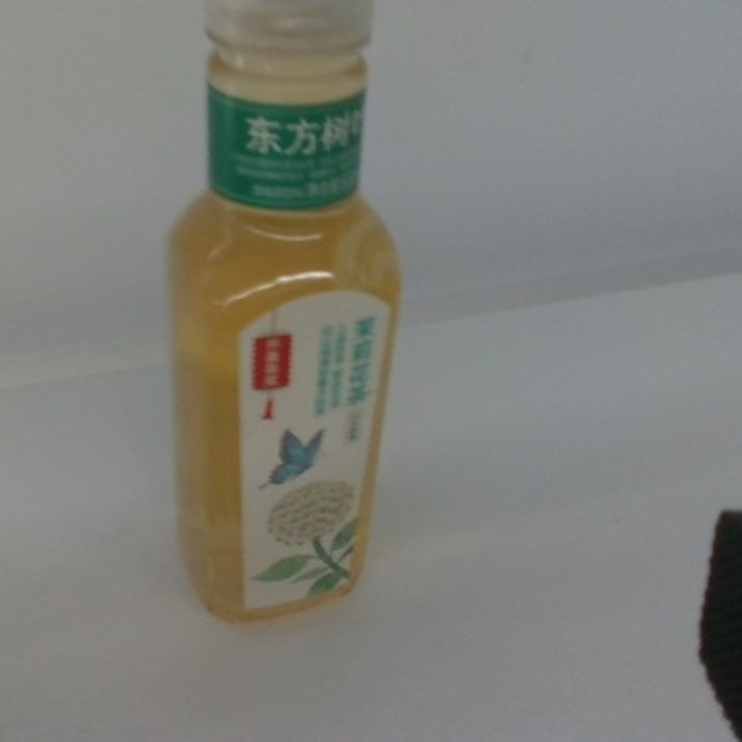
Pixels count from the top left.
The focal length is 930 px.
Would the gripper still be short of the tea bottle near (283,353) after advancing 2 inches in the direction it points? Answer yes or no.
Yes
